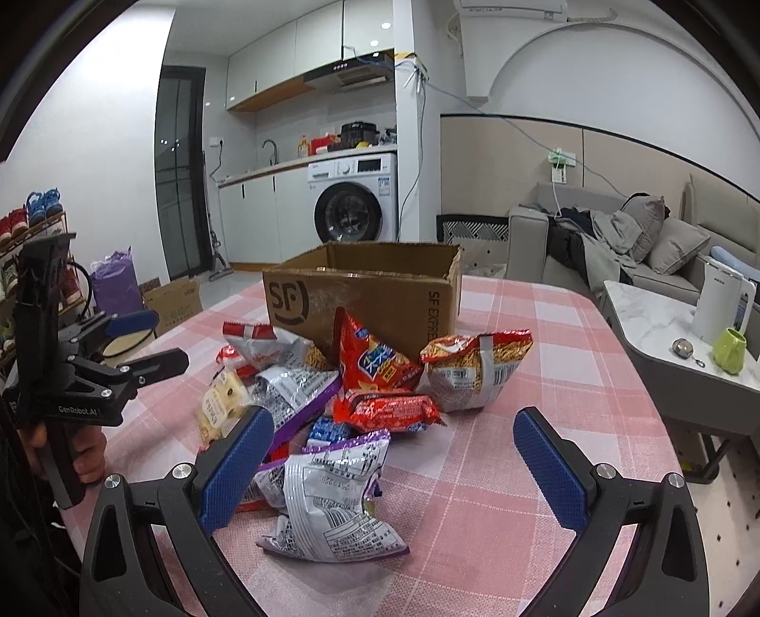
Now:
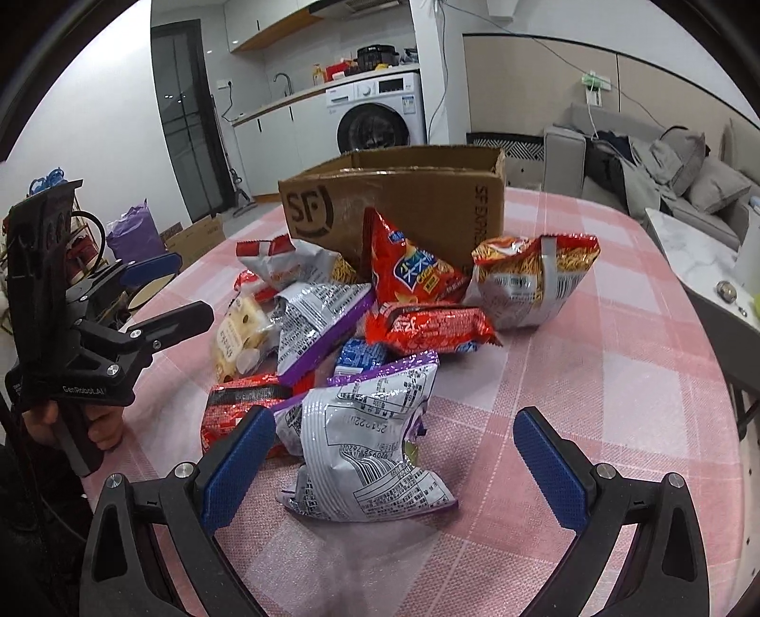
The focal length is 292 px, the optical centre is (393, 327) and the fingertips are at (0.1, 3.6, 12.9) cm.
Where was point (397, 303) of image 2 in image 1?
[360, 390]
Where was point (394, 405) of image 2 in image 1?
[355, 469]
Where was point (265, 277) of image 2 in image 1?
[247, 357]
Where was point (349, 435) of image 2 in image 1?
[320, 490]
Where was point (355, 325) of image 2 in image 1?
[324, 406]
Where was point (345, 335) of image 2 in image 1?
[316, 414]
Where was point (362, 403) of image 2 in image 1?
[330, 466]
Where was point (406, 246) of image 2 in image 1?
[369, 342]
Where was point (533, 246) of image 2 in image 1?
[472, 343]
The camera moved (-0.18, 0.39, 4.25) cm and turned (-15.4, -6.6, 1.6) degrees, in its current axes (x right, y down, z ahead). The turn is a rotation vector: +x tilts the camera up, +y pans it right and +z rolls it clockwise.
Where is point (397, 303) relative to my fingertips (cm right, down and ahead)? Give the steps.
In image 1: (360, 390)
Lens distortion: small
With the camera's turn undone = (360, 390) rotated by (15.4, 6.6, -1.6) degrees = (395, 311)
Shift in y = 311 − 303 = 8 px, too small to triangulate
Estimated depth ≈ 20.1 cm
Right of the camera = (x − centre x) × depth / focal length = (397 − 393) × 20.1 / 292 = 0.3 cm
Down from the camera = (y − centre y) × depth / focal length = (303 − 327) × 20.1 / 292 = -1.7 cm
Offset = (right, down, depth) − fingertips = (0.3, -1.7, 20.1) − (0.1, 3.6, 12.9) = (0.2, -5.3, 7.2) cm
Between the fingers? no
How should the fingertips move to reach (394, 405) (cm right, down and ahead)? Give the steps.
In image 1: (355, 469)
Lens distortion: too large to triangulate
Estimated depth ≈ 12.1 cm
Right of the camera = (x − centre x) × depth / focal length = (394 − 393) × 12.1 / 292 = 0.0 cm
Down from the camera = (y − centre y) × depth / focal length = (405 − 327) × 12.1 / 292 = 3.2 cm
Offset = (right, down, depth) − fingertips = (0.0, 3.2, 12.1) − (0.1, 3.6, 12.9) = (-0.1, -0.4, -0.8) cm
Between the fingers? yes
